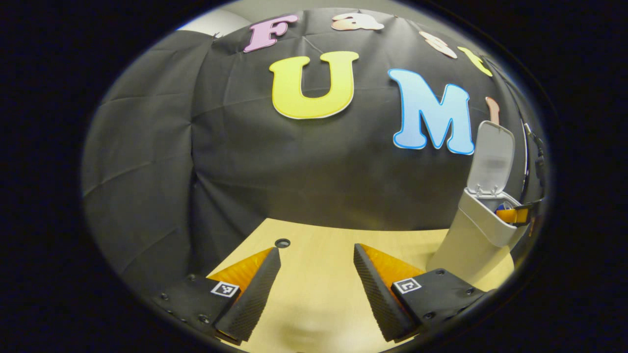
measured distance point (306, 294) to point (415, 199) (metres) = 0.532
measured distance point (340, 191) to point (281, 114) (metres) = 0.395
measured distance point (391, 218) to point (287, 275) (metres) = 0.457
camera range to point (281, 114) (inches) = 21.0
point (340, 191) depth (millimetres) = 575
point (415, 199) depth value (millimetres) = 515
